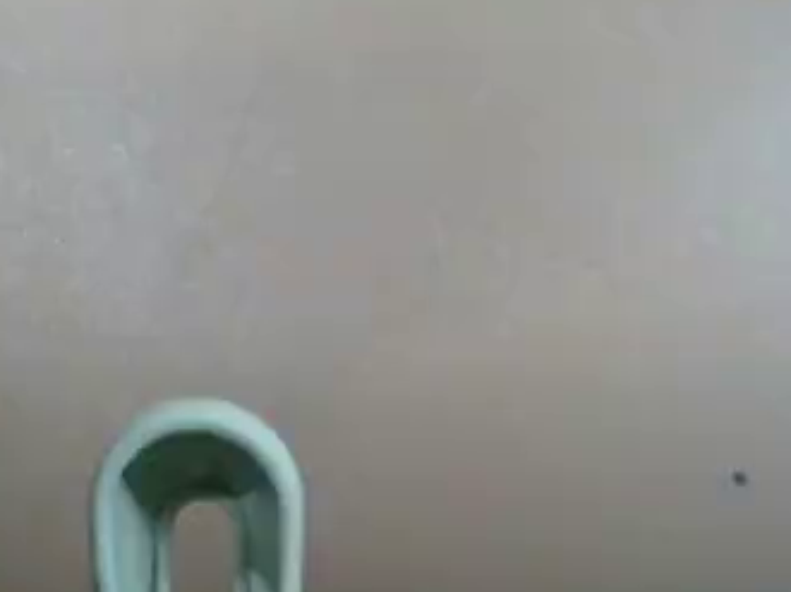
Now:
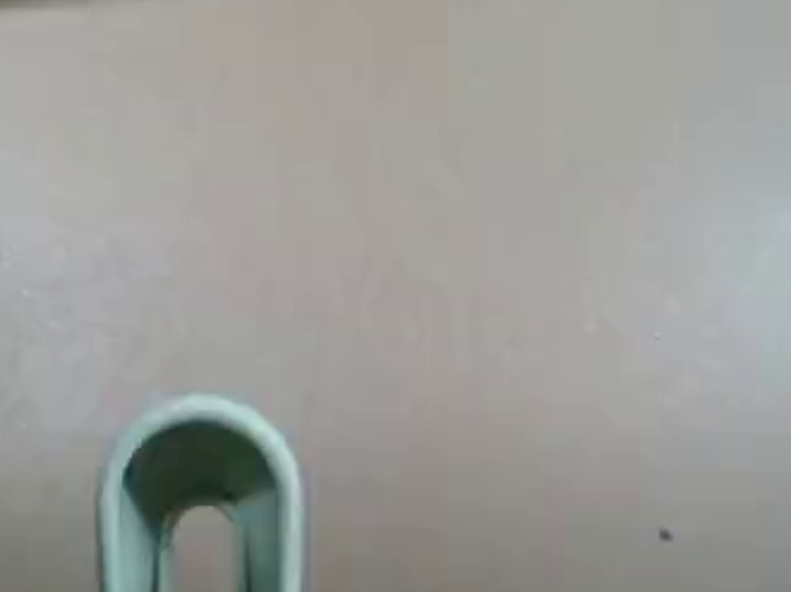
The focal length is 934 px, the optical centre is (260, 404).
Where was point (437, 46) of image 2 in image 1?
out of view
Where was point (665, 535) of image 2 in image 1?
[738, 478]
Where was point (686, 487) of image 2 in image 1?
[766, 429]
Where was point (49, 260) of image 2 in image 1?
[100, 152]
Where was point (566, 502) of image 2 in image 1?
[637, 438]
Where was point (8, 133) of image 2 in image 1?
[58, 7]
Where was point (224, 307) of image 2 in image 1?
[285, 213]
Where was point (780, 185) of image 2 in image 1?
out of view
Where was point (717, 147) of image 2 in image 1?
out of view
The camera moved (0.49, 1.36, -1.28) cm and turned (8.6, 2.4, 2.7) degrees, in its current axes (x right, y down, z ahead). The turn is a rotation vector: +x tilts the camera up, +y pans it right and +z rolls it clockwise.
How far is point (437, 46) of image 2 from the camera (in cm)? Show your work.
In image 1: out of view, so can't triangulate
Estimated depth ≈ 28.6 cm
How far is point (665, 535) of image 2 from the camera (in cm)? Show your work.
In image 1: (738, 478)
Lens distortion: small
Without the rotation = (738, 478) rotated by (-8.6, -2.4, -2.7) degrees = (705, 597)
Shift in y = 597 - 535 = 62 px
Pixels from centre = 597 - 404 = 193 px
Depth = (focal length · move down - pixels from centre · move ahead) / shift = (934 · 1.36 - 193 · (-1.28)) / 62 = (1270.24 - (-247.04)) / 62 = 1517.28 / 62 = 24.5 cm
